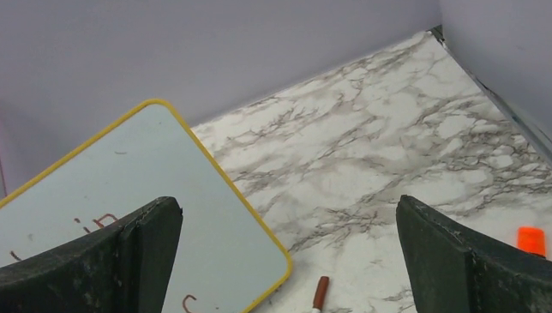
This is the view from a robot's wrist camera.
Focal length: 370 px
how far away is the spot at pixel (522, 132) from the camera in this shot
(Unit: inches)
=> Around 19.5in.
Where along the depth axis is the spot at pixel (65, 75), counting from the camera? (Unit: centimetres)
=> Around 75.2cm.
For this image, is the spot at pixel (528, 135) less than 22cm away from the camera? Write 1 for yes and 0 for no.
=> 0
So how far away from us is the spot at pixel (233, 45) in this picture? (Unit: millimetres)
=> Around 742mm.
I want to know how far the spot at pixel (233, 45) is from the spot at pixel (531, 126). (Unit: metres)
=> Around 0.537m.
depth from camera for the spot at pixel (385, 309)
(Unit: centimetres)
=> Around 41.9cm.
